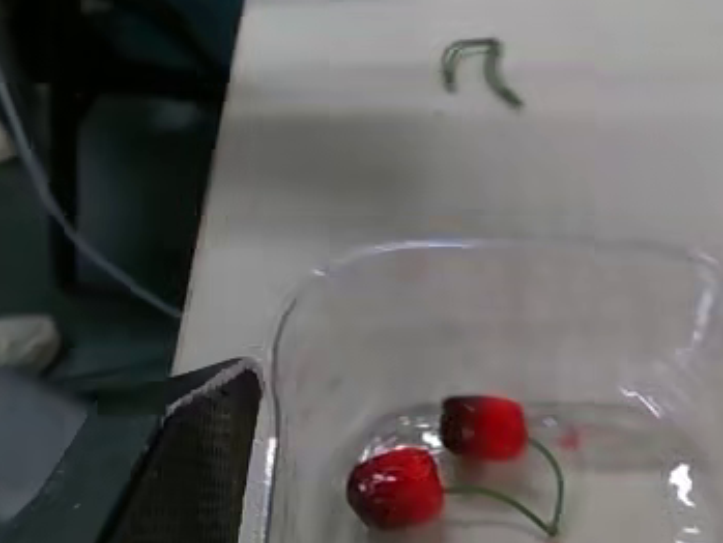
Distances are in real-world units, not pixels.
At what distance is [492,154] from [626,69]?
0.098 meters

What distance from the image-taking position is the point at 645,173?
37.6 centimetres

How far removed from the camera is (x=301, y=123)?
420 mm

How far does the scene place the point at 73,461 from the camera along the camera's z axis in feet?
0.233

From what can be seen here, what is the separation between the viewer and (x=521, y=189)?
0.377 m

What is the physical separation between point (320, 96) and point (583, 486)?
0.245 meters

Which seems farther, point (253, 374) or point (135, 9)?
point (135, 9)

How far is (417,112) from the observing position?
41.6 centimetres

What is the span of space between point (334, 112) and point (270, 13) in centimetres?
9.8

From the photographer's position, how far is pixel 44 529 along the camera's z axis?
0.210ft

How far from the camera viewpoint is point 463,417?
0.922ft

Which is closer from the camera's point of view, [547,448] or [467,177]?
[547,448]

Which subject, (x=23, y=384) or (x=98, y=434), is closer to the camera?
(x=98, y=434)

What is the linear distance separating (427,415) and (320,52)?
0.761 feet

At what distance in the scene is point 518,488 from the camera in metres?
0.285

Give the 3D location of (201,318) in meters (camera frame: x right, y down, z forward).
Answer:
(-0.066, 0.020, 0.350)

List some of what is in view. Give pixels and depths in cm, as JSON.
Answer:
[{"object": "thin green stem", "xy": [560, 496], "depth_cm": 27.9}]

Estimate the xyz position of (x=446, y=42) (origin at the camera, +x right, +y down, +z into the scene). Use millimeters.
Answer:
(47, -125, 451)
